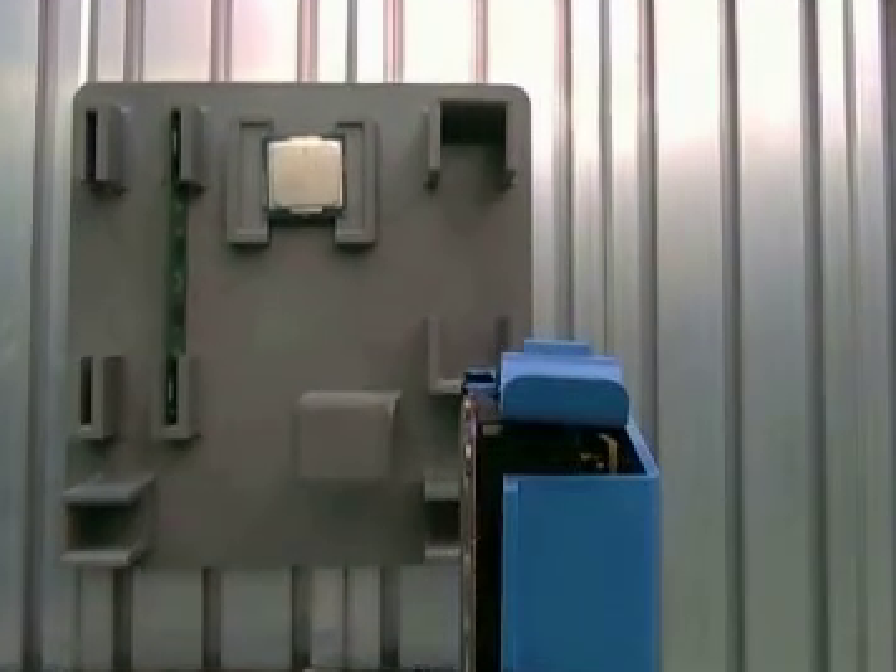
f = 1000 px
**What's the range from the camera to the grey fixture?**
0.307 meters

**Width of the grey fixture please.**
0.201 meters

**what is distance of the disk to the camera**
0.125 meters

